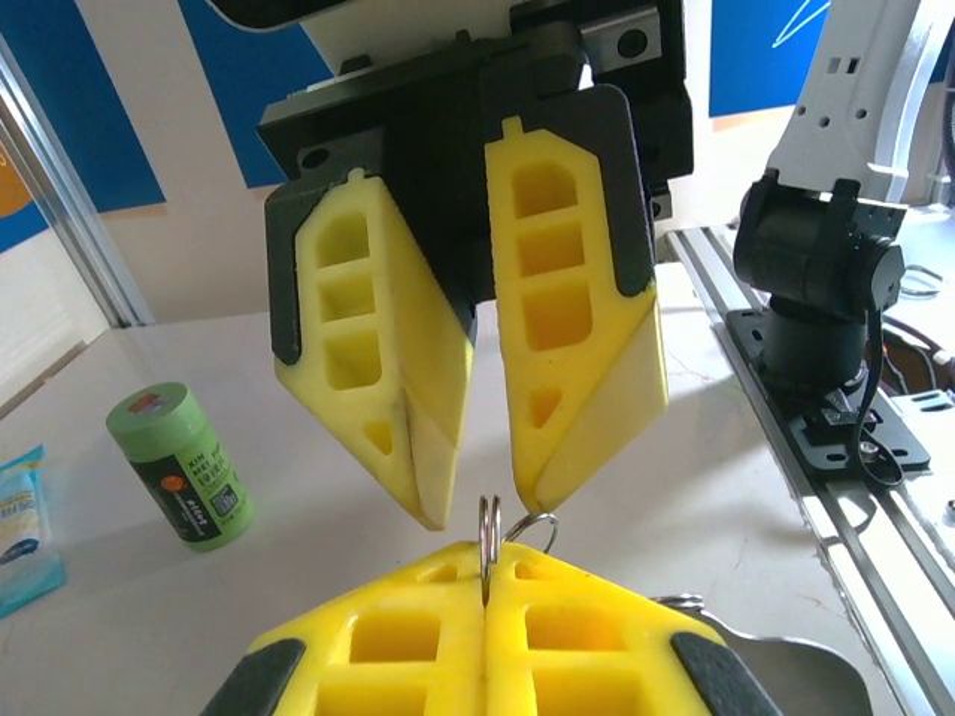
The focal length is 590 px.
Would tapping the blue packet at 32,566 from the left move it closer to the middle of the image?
Yes
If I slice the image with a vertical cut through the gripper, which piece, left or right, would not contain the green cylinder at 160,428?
Right
